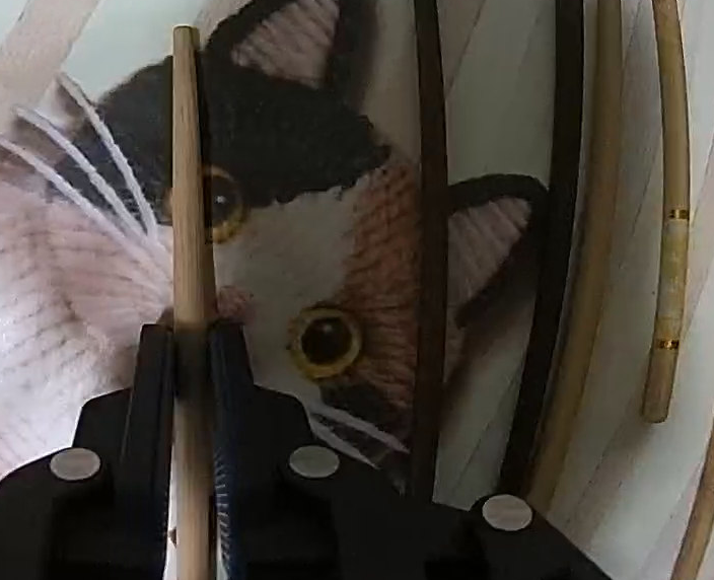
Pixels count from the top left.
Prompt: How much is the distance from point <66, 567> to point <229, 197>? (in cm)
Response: 8.4 cm

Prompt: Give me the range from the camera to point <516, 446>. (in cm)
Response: 14.6 cm

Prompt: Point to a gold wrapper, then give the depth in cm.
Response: Not in frame

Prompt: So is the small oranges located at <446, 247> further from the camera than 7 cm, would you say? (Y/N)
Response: Not in view

